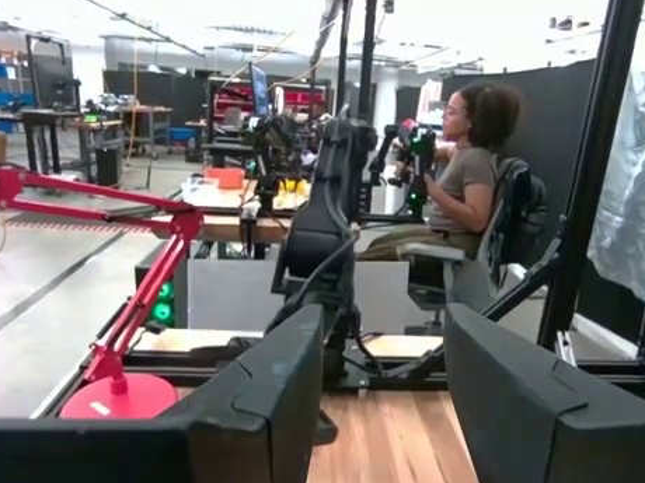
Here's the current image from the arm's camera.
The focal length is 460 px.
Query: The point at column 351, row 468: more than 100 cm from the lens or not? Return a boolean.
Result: false
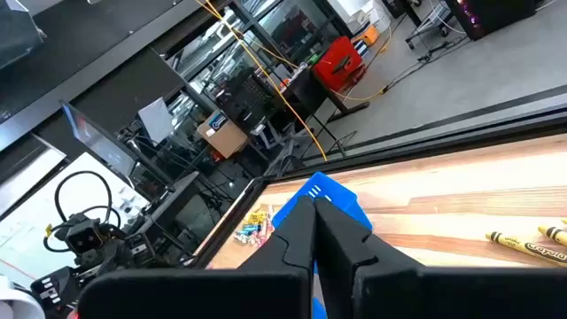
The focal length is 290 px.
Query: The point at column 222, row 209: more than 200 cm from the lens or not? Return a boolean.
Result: true
